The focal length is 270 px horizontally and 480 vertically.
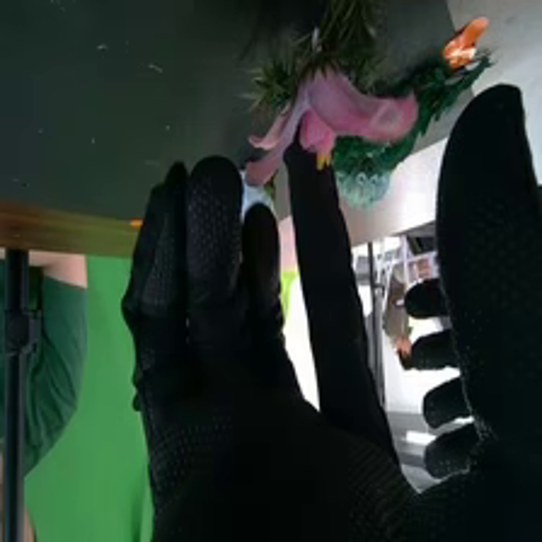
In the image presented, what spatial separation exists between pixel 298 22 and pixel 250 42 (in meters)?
0.025

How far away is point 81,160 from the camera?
0.204 metres

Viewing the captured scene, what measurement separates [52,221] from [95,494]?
3.599 ft

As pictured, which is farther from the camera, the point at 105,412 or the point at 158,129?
the point at 105,412

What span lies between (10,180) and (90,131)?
0.093m

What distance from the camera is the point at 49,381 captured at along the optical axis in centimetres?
72.7

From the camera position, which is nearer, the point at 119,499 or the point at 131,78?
the point at 131,78

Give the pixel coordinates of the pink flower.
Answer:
[361,112]

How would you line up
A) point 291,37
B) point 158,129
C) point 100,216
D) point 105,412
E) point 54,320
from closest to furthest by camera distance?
point 291,37, point 158,129, point 100,216, point 54,320, point 105,412

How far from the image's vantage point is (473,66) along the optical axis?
0.614 feet

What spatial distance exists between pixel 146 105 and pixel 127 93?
12 millimetres

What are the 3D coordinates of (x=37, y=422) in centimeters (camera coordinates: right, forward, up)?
(-62.3, 71.5, -22.7)

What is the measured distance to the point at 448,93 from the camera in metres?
0.191

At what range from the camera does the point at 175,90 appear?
15.9 cm

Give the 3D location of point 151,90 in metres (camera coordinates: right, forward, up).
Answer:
(-0.070, 0.156, 0.058)

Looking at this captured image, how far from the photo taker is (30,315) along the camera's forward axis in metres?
0.354

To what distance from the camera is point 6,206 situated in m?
0.246

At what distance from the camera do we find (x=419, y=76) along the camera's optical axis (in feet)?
0.619
